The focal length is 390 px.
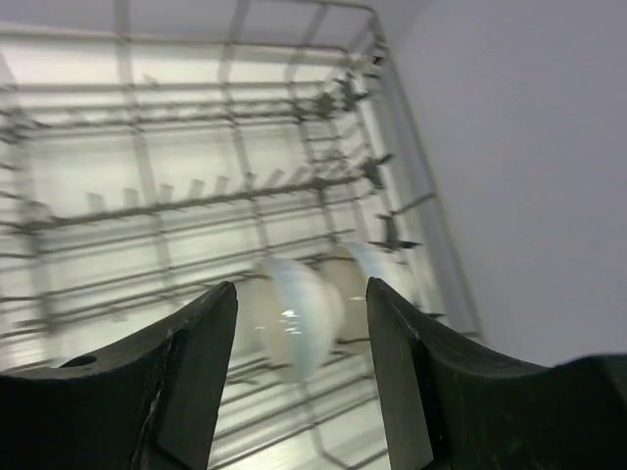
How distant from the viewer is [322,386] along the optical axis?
1.462 feet

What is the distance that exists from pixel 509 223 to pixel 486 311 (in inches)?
4.98

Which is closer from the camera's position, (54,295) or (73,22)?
(54,295)

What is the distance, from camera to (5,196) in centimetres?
37.0

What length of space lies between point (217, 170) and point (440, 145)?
31.5 centimetres

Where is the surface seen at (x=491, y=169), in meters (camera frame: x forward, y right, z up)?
(0.486, 0.222, 0.086)

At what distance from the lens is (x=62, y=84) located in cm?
42.4

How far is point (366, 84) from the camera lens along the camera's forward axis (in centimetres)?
62.8

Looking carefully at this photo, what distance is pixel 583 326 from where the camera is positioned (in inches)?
16.06

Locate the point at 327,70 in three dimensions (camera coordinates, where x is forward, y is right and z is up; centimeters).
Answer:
(59.2, 1.9, 25.8)

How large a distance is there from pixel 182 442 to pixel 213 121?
0.453 metres

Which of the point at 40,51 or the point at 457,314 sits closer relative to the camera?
the point at 40,51

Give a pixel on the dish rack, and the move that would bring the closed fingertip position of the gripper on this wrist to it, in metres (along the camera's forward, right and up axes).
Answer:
(196, 201), offset (0.297, -0.132, 0.062)

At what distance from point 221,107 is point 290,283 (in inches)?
11.09

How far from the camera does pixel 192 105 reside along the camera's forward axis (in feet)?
1.581

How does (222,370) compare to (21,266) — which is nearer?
(222,370)

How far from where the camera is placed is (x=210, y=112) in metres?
0.491

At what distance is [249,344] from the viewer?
0.426 metres
